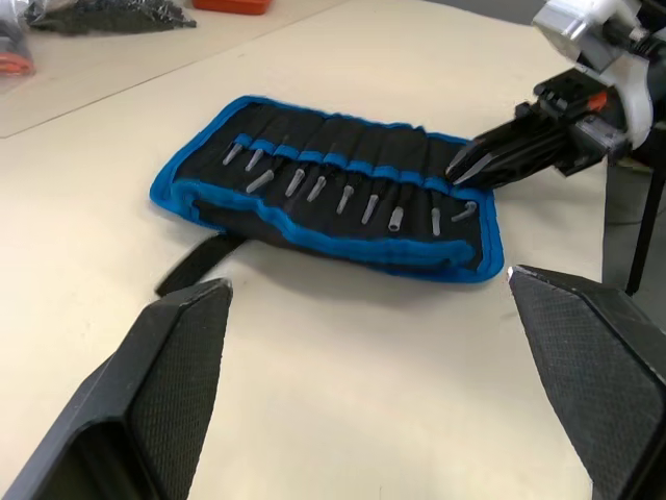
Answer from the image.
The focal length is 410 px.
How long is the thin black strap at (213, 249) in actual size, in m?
0.053 m
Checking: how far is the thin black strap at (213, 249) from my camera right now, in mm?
225 mm
